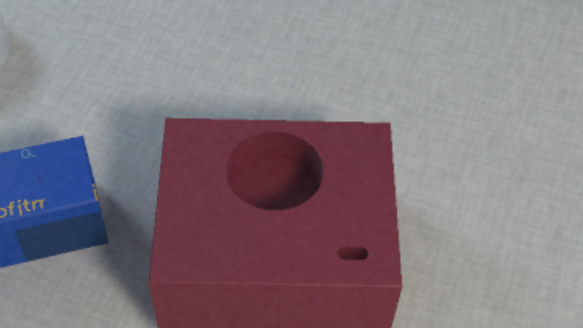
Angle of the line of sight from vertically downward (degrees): 37
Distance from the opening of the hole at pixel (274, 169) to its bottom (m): 0.015
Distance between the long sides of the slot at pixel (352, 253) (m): 0.005
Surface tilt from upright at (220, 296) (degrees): 0
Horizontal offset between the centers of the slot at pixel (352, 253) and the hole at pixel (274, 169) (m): 0.042
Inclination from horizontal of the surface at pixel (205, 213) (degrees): 0
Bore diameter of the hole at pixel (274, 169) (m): 0.033
